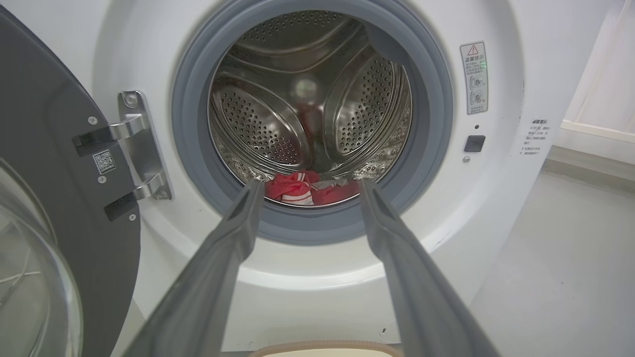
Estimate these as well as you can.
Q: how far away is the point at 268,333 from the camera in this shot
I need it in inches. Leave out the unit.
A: 18.5
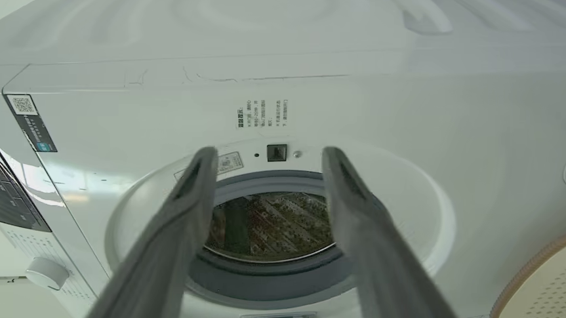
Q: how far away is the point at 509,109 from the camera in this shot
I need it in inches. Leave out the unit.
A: 13.0
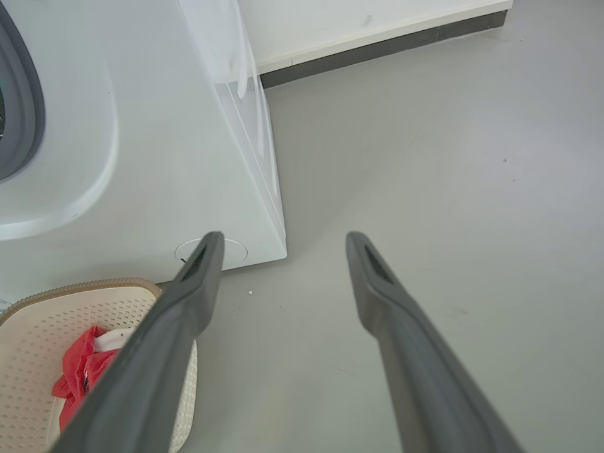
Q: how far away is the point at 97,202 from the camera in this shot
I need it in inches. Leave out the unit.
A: 14.1
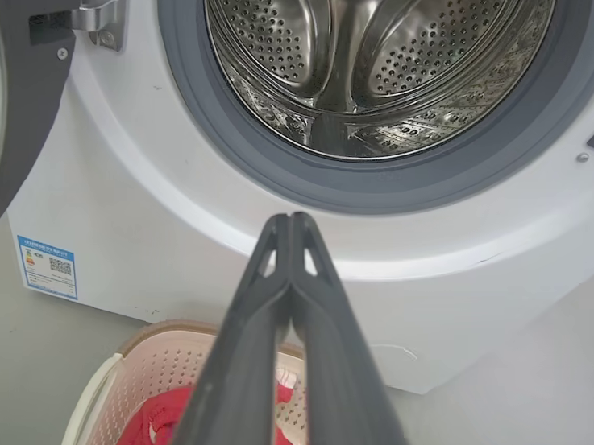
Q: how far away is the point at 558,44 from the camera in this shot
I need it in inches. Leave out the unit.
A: 12.2
